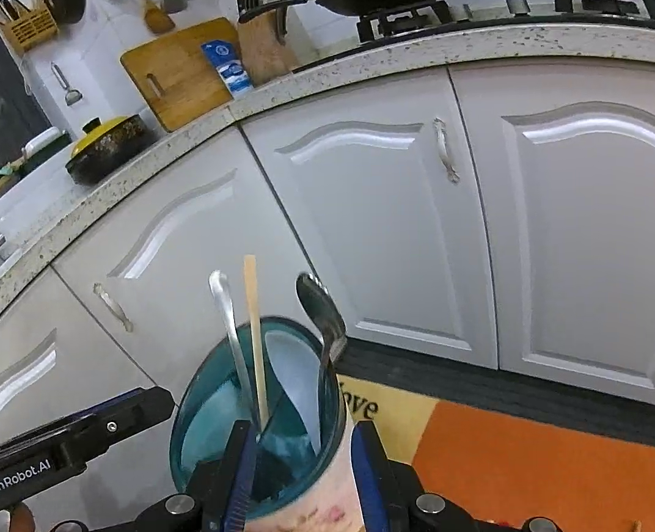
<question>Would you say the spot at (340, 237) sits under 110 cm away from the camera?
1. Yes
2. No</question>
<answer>1</answer>
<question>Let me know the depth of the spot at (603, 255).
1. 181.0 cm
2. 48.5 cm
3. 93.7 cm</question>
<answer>2</answer>
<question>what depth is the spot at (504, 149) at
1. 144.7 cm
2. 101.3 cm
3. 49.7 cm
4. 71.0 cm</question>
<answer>3</answer>
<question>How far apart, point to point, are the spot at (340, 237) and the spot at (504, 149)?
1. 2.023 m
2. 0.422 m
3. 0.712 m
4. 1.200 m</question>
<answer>2</answer>
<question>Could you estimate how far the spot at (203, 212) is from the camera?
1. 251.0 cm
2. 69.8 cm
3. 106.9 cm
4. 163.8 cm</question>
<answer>2</answer>
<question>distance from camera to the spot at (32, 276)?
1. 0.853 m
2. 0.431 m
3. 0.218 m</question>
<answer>2</answer>
